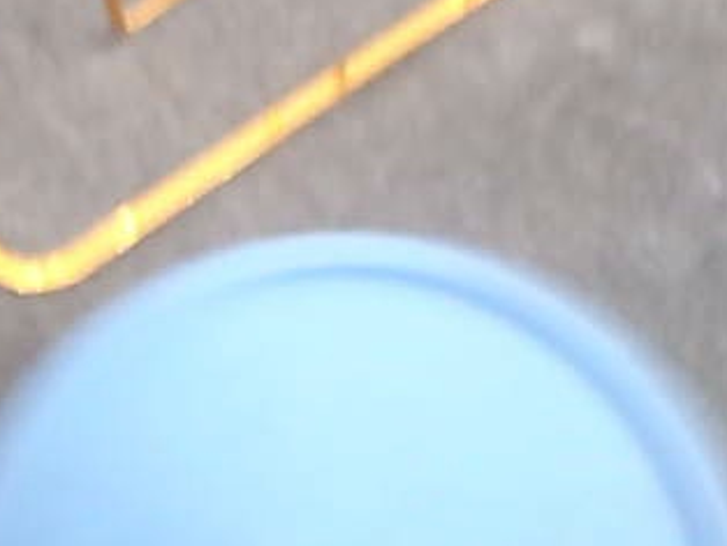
pixel (x=529, y=151) camera range - 8.8 inches
range to pixel (x=656, y=271) - 8.5 inches
depth reading for pixel (x=283, y=271) - 3.1 inches
pixel (x=700, y=426) depth value - 8.0 inches
3D dist pixel (x=529, y=151) to pixel (x=114, y=468) - 6.5 inches
